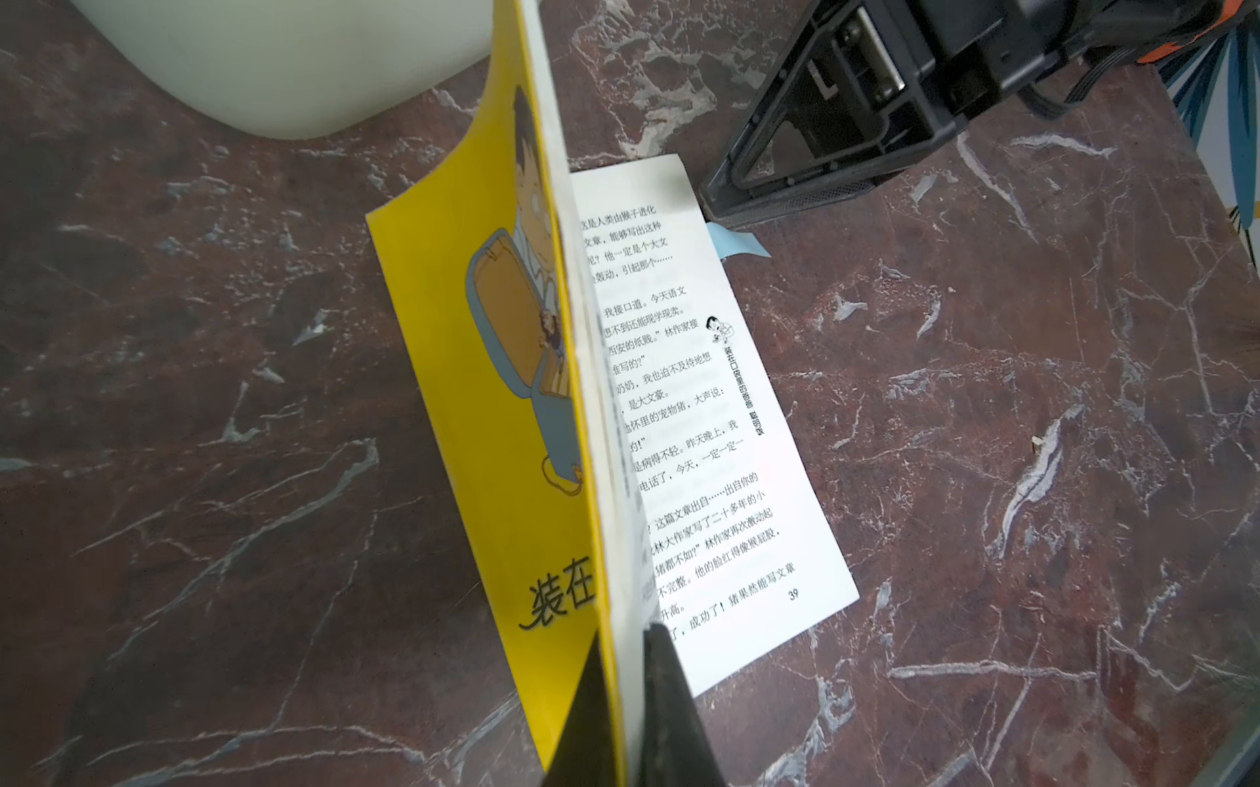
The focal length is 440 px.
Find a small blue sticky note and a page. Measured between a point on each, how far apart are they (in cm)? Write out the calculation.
Small blue sticky note: pixel (728, 241), depth ≈ 23.4 cm
Page: pixel (750, 569), depth ≈ 19.6 cm
Difference across the image ≈ 14.9 cm
Depth difference = 23.4 - 19.6 = 3.8 cm
Total distance = sqrt(difference across the image^2 + depth difference^2) = sqrt(14.9^2 + 3.8^2) = 15.4 cm
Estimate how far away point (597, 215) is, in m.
0.21
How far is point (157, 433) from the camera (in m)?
0.15
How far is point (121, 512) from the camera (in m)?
0.14
